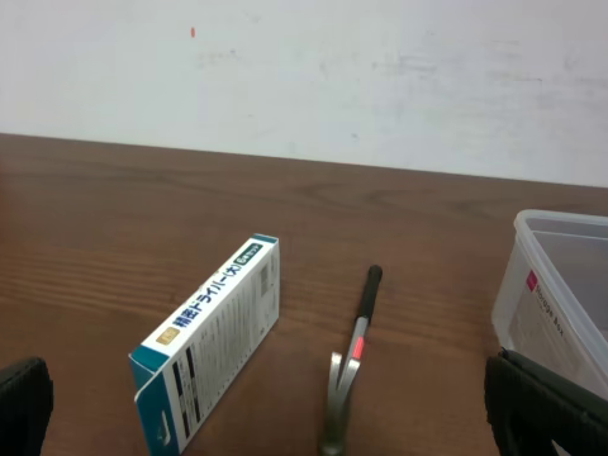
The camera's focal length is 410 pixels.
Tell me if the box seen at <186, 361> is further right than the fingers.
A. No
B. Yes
A.
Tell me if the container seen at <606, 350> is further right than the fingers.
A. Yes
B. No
A.
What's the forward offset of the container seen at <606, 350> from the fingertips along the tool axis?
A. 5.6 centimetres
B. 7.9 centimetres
B.
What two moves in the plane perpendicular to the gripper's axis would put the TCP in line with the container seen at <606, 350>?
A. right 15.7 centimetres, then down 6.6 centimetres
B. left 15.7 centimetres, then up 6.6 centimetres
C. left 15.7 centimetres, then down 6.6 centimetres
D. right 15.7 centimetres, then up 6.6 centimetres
A.
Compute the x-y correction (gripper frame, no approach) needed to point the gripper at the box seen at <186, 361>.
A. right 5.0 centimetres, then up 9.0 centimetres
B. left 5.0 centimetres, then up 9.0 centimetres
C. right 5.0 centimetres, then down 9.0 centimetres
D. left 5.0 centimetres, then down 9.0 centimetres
D.
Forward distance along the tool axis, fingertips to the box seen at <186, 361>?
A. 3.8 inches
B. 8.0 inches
A.
